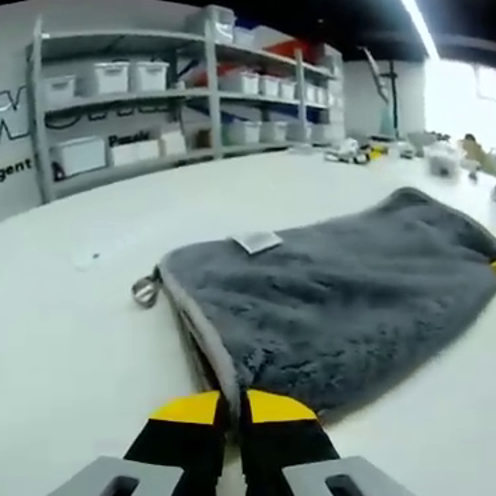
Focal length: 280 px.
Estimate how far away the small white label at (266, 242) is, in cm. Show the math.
True span: about 3.7 cm
Edge pixels: (239, 244), (282, 241)
Span in the image = sqrt((282 - 239)^2 + (244 - 241)^2) = 43 px
Depth = focal length * true span / span in the image = 280 * 3.7 / 43 = 24.1 cm
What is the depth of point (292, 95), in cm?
300.6
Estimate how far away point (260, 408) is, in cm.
8.8
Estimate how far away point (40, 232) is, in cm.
45.4
